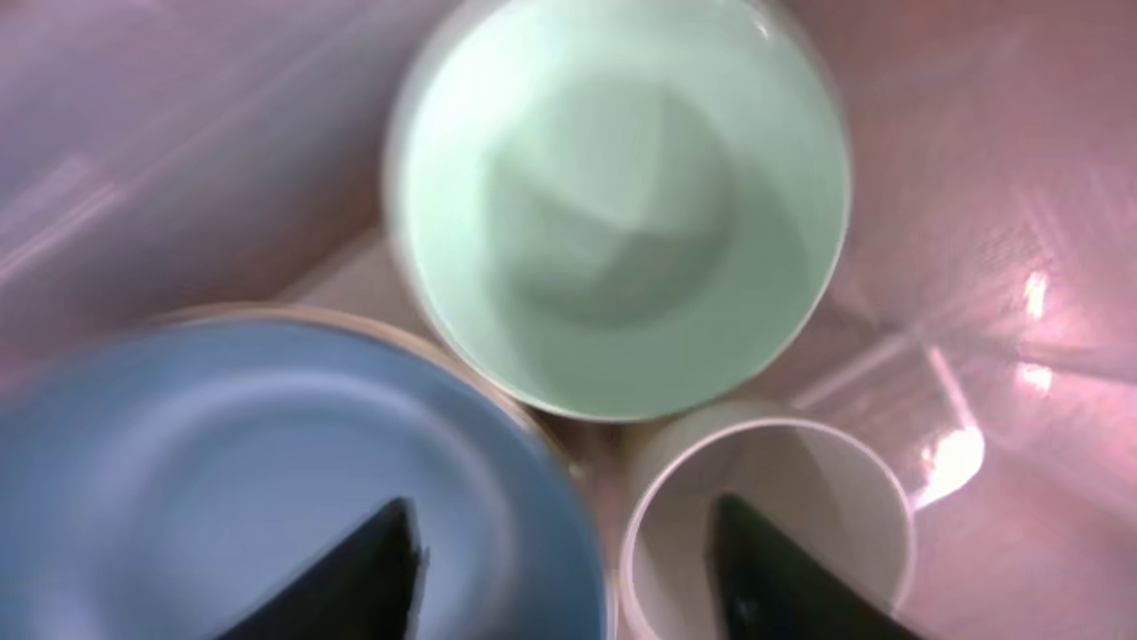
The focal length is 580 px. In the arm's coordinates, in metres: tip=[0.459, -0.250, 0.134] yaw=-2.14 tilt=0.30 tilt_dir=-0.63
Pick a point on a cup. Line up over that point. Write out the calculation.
Cup: at (752, 450)
Where the gripper would land: (563, 400)
Offset right in the picture ≈ 0.079 m
Offset up in the picture ≈ -0.040 m
Picture right, in the arm's axes = (cos(yaw), sin(yaw)) = (cos(-2.14), sin(-2.14)) = (-0.539, -0.842)
Picture up, in the arm's axes = (-sin(yaw), cos(yaw)) = (0.842, -0.539)
Move = offset right × picture right + offset up × picture up = 0.079 × (-0.539, -0.842) + (-0.040) × (0.842, -0.539) = (-0.076, -0.045) m
New position = tip + move = (0.459, -0.250) + (-0.076, -0.045) = (0.383, -0.295) m
Length of the move = √((-0.076)² + (-0.045)²) = 0.088 m
Lined up before moving (within 0.02 m)? 0.088 ≥ 0.02, so no
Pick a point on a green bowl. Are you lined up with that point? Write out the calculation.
Green bowl: at (617, 160)
Where the gripper would land: (563, 400)
Offset right in the picture ≈ 0.018 m
Offset up in the picture ≈ 0.072 m
Picture right, in the arm's axes = (cos(yaw), sin(yaw)) = (cos(-2.14), sin(-2.14)) = (-0.539, -0.842)
Picture up, in the arm's axes = (-sin(yaw), cos(yaw)) = (0.842, -0.539)
Move = offset right × picture right + offset up × picture up = 0.018 × (-0.539, -0.842) + 0.072 × (0.842, -0.539) = (0.051, -0.054) m
New position = tip + move = (0.459, -0.250) + (0.051, -0.054) = (0.510, -0.304) m
Length of the move = √(0.051² + (-0.054)²) = 0.074 m
Lined up (within 0.02 m)? 0.074 ≥ 0.02, so no
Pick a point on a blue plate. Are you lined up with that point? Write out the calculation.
Blue plate: at (215, 441)
Where the gripper would land: (563, 400)
Offset right in the picture ≈ -0.119 m
Offset up in the picture ≈ -0.025 m
Picture right, in the arm's axes = (cos(yaw), sin(yaw)) = (cos(-2.14), sin(-2.14)) = (-0.539, -0.842)
Picture up, in the arm's axes = (-sin(yaw), cos(yaw)) = (0.842, -0.539)
Move = offset right × picture right + offset up × picture up = -0.119 × (-0.539, -0.842) + (-0.025) × (0.842, -0.539) = (0.043, 0.114) m
New position = tip + move = (0.459, -0.250) + (0.043, 0.114) = (0.502, -0.136) m
Length of the move = √(0.043² + 0.114²) = 0.122 m
Lined up (within 0.02 m)? 0.122 ≥ 0.02, so no
